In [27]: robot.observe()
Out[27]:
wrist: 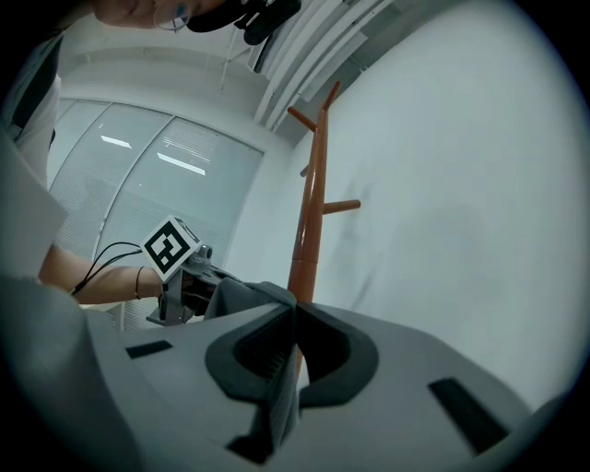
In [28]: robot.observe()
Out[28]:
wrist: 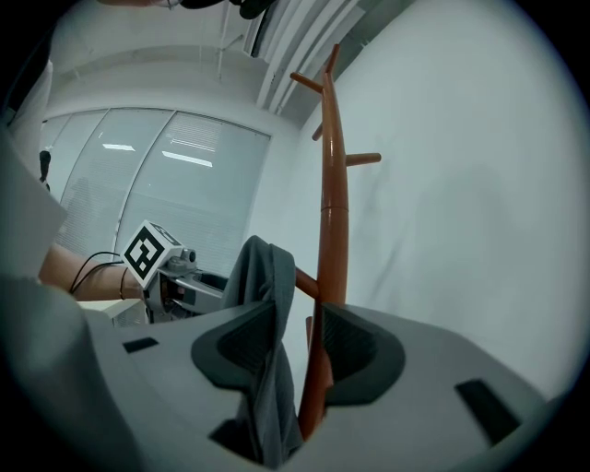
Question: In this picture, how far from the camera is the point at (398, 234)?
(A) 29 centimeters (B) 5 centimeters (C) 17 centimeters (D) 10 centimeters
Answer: A

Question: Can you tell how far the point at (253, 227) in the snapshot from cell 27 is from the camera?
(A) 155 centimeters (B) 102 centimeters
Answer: B

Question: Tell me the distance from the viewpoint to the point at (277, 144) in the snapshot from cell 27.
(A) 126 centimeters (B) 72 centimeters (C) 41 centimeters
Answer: A

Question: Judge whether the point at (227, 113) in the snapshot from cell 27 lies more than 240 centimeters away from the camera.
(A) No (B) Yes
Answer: A

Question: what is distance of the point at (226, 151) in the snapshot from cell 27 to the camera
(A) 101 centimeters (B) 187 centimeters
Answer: A

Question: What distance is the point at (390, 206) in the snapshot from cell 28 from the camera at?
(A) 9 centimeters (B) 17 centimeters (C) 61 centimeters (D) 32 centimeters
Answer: D

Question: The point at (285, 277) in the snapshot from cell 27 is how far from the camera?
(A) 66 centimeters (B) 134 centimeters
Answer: A

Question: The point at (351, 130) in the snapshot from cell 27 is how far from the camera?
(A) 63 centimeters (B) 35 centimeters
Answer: A

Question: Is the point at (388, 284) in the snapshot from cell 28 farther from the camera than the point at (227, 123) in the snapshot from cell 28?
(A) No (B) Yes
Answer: A

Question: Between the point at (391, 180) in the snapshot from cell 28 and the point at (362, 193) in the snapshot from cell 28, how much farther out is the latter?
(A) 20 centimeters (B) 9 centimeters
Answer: B

